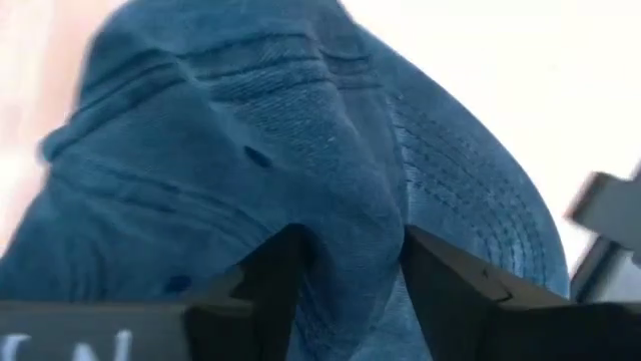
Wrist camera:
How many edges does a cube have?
A cube has 12 edges.

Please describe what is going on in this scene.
A blue fabric item that looks like a cap lies on a pale surface, with its soft cloth folded and wrinkled. Dark gripper fingers reach in from the bottom of the view and meet at a fold in the cloth. Another dark object is partly in view at the right edge.

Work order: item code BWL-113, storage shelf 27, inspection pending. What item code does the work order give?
The work order gives the item code BWL-113.

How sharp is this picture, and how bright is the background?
The picture is rather soft and blurry, and the background is very bright and washed out.

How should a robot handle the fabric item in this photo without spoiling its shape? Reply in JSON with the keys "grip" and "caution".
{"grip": "pinch a fold of the cloth gently between the fingers", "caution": "avoid squeezing hard or creasing the stiffer curved part"}

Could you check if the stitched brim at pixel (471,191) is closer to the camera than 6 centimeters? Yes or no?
no

